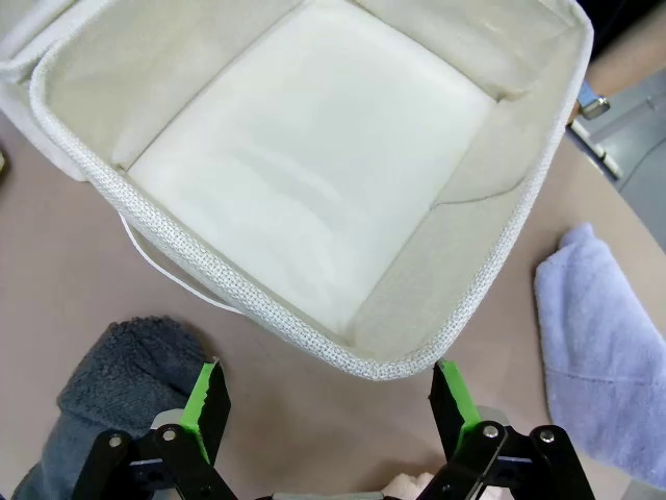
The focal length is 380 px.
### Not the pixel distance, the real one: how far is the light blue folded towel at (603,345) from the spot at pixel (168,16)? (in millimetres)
Somewhere around 346 millimetres.

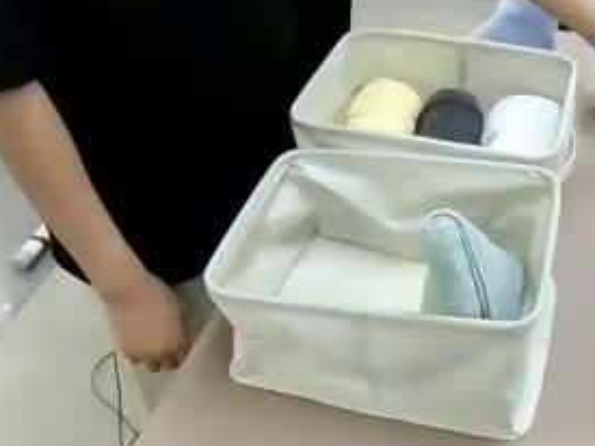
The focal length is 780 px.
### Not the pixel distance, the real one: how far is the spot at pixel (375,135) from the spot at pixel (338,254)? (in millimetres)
Somewhere around 135 millimetres.

